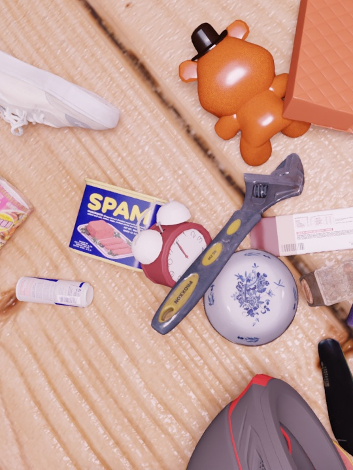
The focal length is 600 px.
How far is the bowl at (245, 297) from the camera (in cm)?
72.2
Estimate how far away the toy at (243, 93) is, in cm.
71.4
